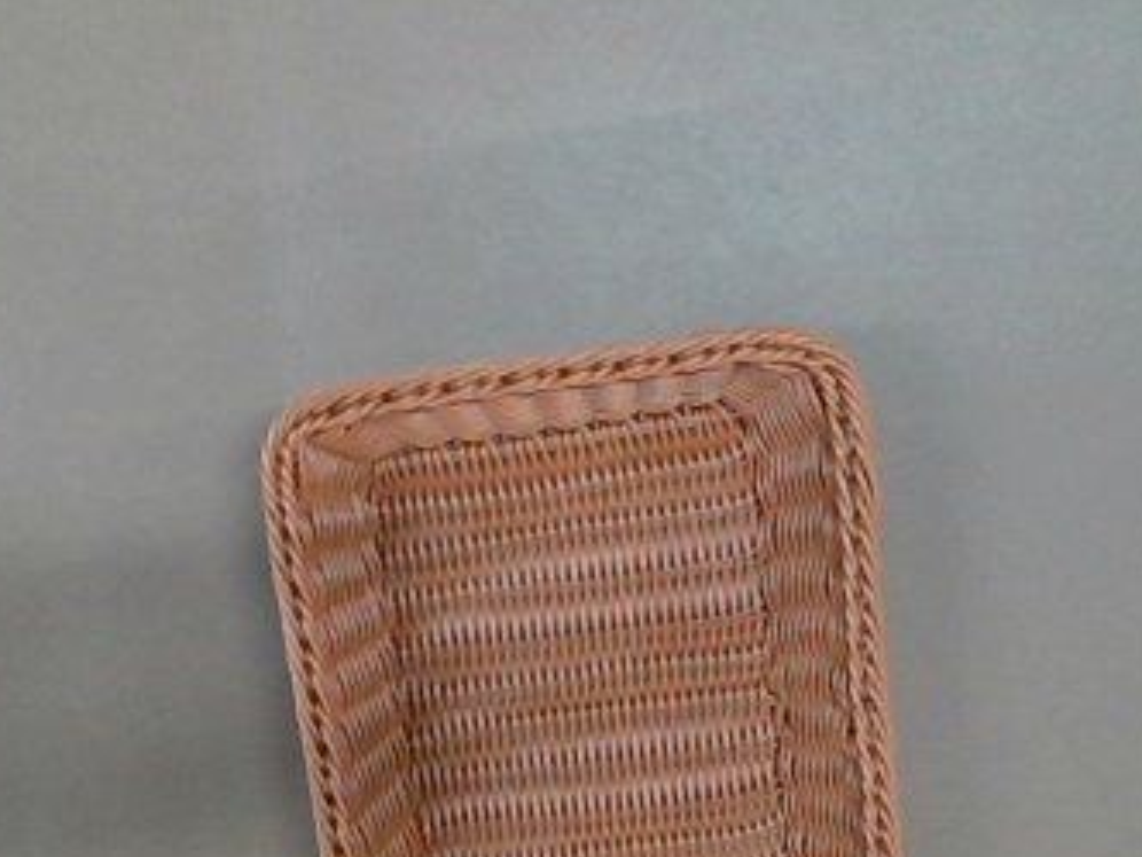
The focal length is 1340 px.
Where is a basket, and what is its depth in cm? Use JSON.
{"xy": [576, 583], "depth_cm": 59.7}
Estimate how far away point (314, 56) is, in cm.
56.2
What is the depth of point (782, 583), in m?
0.586
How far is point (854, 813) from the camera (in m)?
0.565
